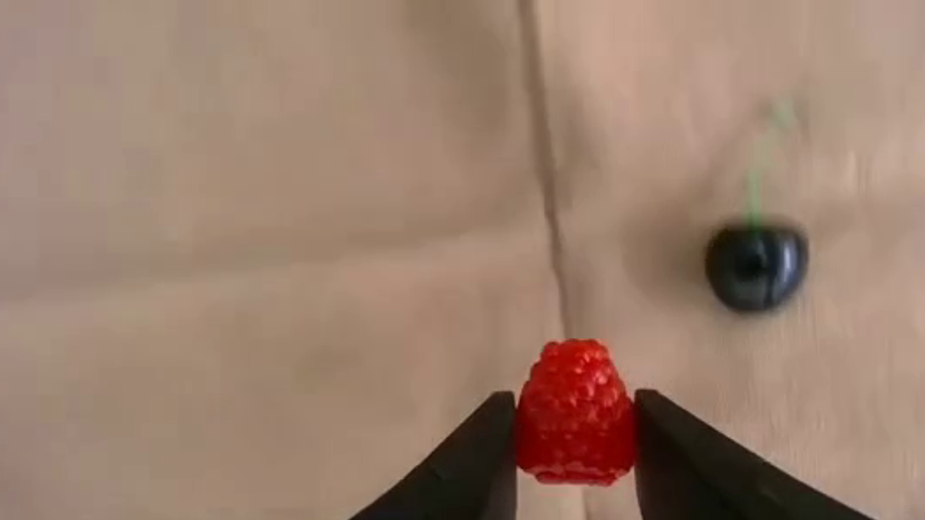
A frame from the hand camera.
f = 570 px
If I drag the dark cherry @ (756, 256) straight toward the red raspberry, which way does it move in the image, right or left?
left
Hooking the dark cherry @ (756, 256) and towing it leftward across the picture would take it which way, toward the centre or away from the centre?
toward the centre
